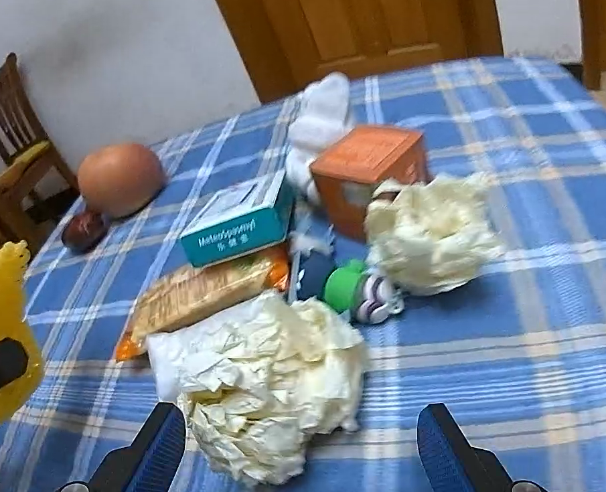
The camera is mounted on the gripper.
Compute the depth of the snack wrapper at (201, 293) in camera coordinates. I need it in centimeters. A rough figure will do. Number only.
=> 20
Is the small green-capped bottle at (355, 290) at a shallower depth than the surface at (175, 303)?
=> yes
What depth does the camera see the orange box at (368, 162) at? I need it in centimeters. A rough figure will do. Number only.
=> 19
What's the distance between the orange box at (368, 162) and the surface at (137, 42)? I need it in centimeters. A rough figure will do. Number only.
=> 163
Okay, how far behind the teal box at (241, 226) does the surface at (570, 35) sit? I need it in centimeters. A rough figure will do. Number only.
=> 102
What's the 3D distance the snack wrapper at (201, 293) to the surface at (283, 187)? I need it in centimeters. A rough figure will do. Number only.
=> 7
